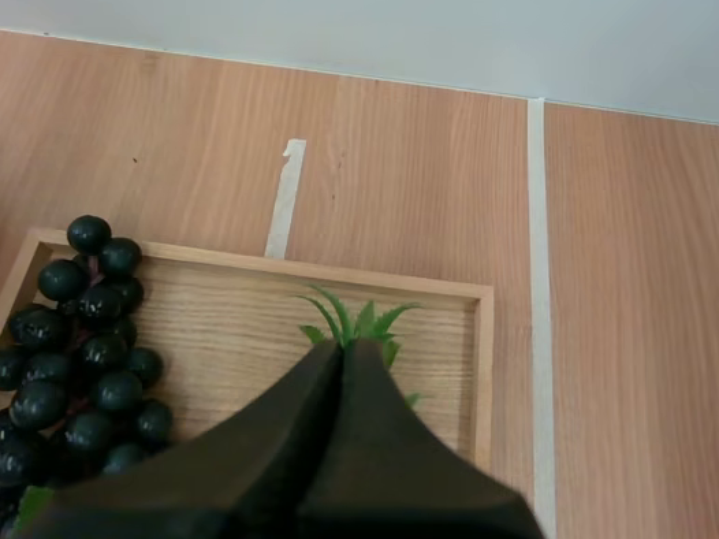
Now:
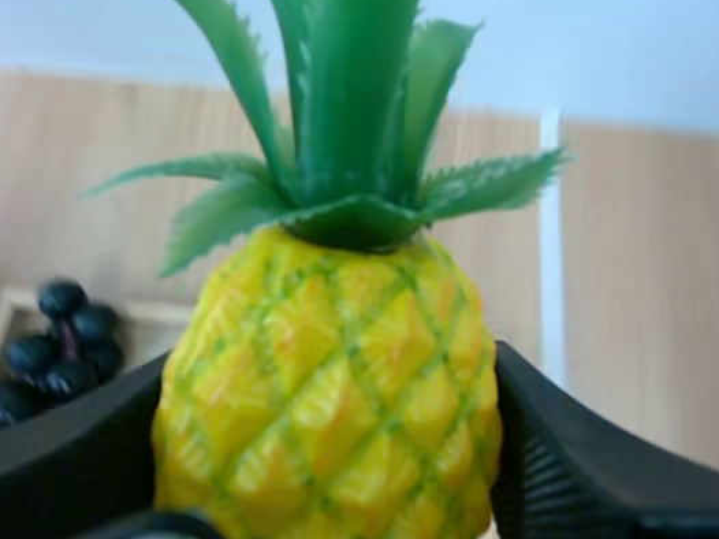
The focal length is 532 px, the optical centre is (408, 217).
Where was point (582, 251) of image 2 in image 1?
[566, 214]
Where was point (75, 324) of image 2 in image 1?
[105, 255]
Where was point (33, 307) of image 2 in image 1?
[62, 242]
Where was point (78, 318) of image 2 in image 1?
[108, 249]
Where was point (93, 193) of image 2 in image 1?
[112, 150]
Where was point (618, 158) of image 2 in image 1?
[596, 136]
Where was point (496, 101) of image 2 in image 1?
[489, 83]
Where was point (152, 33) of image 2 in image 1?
[178, 4]
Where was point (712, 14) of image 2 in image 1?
[679, 1]
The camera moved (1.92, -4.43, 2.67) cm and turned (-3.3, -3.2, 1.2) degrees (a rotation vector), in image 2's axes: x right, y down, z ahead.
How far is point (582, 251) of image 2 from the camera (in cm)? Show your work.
Match in image 1: (566, 214)
Lens distortion: small
With the camera's turn undone = (566, 214) rotated by (3.3, 3.2, -1.2) degrees = (599, 179)
Disparity in y = 179 - 251 = -72 px
Pixels from centre = 179 - 217 = -38 px
Depth = (focal length × move down - pixels from centre × move ahead) / disparity = (532 × (-4.43) - (-38) × 2.67) / (-72) = (-2356.76 - (-101.46)) / (-72) = -2255.3 / (-72) = 31.3 cm
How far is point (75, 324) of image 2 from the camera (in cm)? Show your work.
Match in image 1: (105, 255)
Lens distortion: small
With the camera's turn undone = (105, 255) rotated by (3.3, 3.2, -1.2) degrees = (144, 229)
Disparity in y = 229 - 324 = -95 px
Pixels from centre = 229 - 217 = 12 px
Depth = (focal length × move down - pixels from centre × move ahead) / disparity = (532 × (-4.43) - 12 × 2.67) / (-95) = (-2356.76 - 32.04) / (-95) = -2388.8 / (-95) = 25.1 cm
